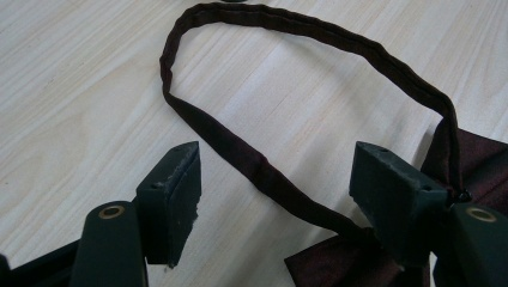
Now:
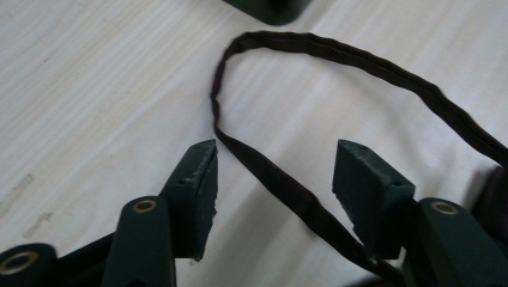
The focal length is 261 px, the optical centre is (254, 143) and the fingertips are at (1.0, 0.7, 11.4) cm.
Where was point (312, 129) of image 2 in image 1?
[265, 95]
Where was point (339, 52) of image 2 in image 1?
[290, 21]
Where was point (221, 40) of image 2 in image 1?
[176, 14]
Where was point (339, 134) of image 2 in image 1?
[292, 100]
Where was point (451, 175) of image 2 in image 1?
[402, 137]
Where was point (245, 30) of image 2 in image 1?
[198, 2]
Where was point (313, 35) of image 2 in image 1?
[264, 6]
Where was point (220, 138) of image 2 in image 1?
[171, 104]
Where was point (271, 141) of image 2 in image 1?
[224, 107]
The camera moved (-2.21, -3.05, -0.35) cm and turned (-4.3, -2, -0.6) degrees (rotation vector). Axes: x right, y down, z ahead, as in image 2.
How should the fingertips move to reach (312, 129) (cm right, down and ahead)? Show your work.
Match in image 1: (265, 95)
Lens distortion: small
Without the rotation = (265, 95) rotated by (4.3, 2, 0.6) degrees = (275, 74)
Shift in y = 74 - 129 = -55 px
Pixels from centre = 74 - 143 = -69 px
Depth = (focal length * move down - pixels from centre * move ahead) / shift = (261 * (-3.05) - (-69) * (-0.35)) / (-55) = (-796.05 - 24.15) / (-55) = -820.2 / (-55) = 14.9 cm
Right of the camera = (x - centre x) * depth / focal length = (312 - 254) * 14.9 / 261 = 3.3 cm
Down from the camera = (y - centre y) * depth / focal length = (129 - 143) * 14.9 / 261 = -0.8 cm
Offset = (right, down, depth) - fingertips = (3.3, -0.8, 14.9) - (1.0, 0.7, 11.4) = (2.3, -1.5, 3.5) cm
Between the fingers? no
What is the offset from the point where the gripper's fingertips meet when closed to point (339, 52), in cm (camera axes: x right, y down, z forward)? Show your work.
Match in image 1: (290, 21)
Lens distortion: small
Without the rotation = (290, 21) rotated by (4.3, 2, 0.6) degrees = (302, -4)
Shift in y = -4 - 52 = -56 px
Pixels from centre = -4 - 143 = -147 px
Depth = (focal length * move down - pixels from centre * move ahead) / shift = (261 * (-3.05) - (-147) * (-0.35)) / (-56) = (-796.05 - 51.45) / (-56) = -847.5 / (-56) = 15.1 cm
Right of the camera ~ 5.0 cm
Down from the camera ~ -5.4 cm
Offset = (right, down, depth) - fingertips = (5.0, -5.4, 15.1) - (1.0, 0.7, 11.4) = (4.0, -6.1, 3.7) cm
Between the fingers? no
